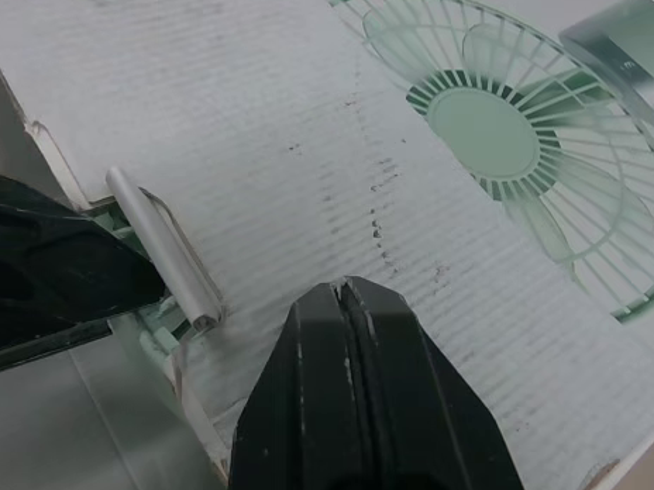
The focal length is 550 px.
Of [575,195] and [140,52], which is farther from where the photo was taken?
[575,195]

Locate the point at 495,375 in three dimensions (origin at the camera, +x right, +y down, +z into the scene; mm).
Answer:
(31, 24, 103)

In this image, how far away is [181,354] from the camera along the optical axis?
8.7 centimetres

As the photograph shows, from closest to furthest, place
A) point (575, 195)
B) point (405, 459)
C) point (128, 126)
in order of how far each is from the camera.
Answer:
point (405, 459)
point (128, 126)
point (575, 195)

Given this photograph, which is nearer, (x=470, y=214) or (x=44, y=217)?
(x=44, y=217)

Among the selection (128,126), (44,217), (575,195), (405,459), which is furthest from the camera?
(575,195)

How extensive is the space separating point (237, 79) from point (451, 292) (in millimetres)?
65

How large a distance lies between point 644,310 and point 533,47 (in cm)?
8.5

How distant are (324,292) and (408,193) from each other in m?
0.04

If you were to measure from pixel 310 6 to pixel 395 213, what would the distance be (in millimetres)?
63

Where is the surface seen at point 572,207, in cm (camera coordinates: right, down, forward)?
(5.8, -0.9, 13.4)

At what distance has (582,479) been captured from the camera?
96 millimetres

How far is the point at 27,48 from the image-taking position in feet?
0.35

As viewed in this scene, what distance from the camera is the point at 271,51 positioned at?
130 millimetres

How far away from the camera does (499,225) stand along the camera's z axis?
4.88 inches

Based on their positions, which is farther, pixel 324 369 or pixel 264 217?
pixel 264 217

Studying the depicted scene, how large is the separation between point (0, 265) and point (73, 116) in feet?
0.13

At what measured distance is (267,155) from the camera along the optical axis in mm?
114

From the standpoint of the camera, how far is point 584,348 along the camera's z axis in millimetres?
112

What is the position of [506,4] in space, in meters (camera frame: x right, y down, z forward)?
(0.055, -0.074, 0.174)

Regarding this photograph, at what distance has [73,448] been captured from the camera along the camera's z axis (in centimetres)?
15.5

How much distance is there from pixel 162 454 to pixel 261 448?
114mm

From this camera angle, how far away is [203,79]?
0.12 meters
